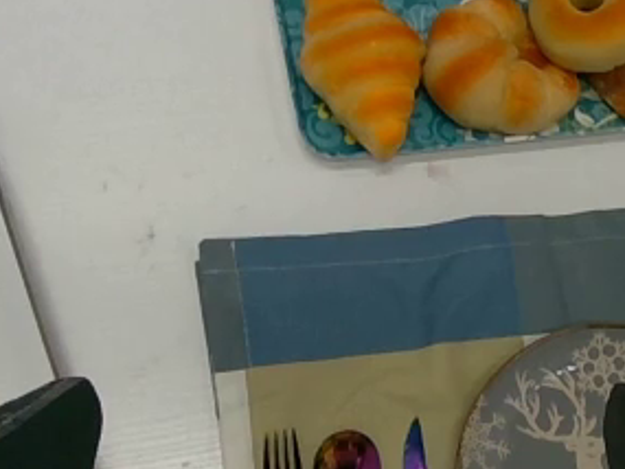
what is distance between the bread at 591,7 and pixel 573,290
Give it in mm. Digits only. 193
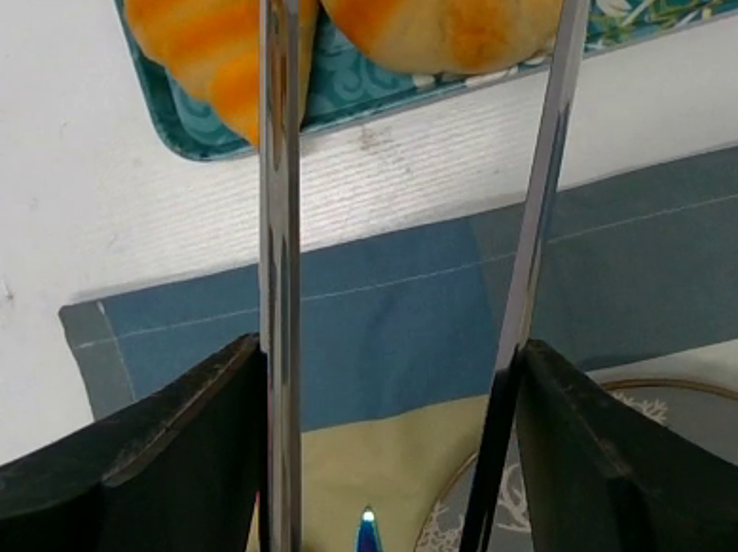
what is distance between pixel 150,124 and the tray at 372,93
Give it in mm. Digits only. 105
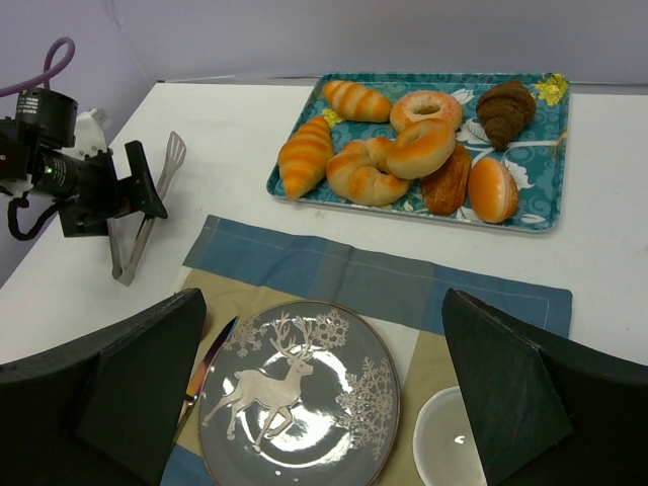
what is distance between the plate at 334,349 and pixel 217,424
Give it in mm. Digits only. 144
